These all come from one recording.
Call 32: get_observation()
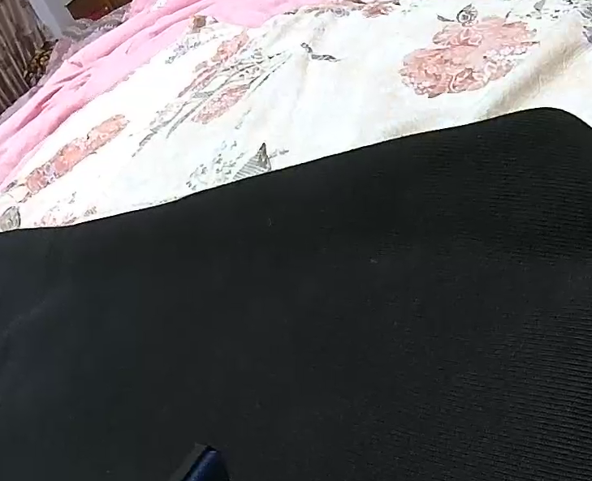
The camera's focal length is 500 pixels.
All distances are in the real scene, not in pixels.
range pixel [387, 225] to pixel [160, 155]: 26 cm
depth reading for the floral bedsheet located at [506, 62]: 27 cm
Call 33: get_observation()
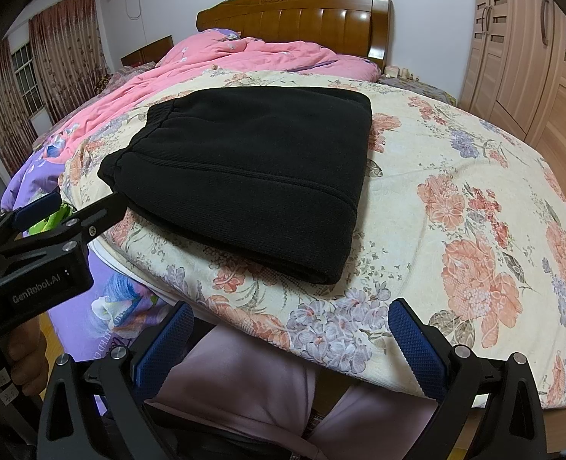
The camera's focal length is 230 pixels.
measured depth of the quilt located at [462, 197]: 22 cm
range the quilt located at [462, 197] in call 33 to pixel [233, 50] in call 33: 157 cm
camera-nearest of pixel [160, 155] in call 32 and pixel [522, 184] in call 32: Pixel [522, 184] in call 32
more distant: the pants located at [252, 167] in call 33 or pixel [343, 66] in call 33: Pixel [343, 66] in call 33
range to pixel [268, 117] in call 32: 34 cm
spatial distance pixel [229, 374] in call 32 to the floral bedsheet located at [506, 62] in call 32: 23 cm
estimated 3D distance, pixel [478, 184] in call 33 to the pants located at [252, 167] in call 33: 29 cm
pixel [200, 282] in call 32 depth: 22 cm
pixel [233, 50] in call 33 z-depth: 117 cm
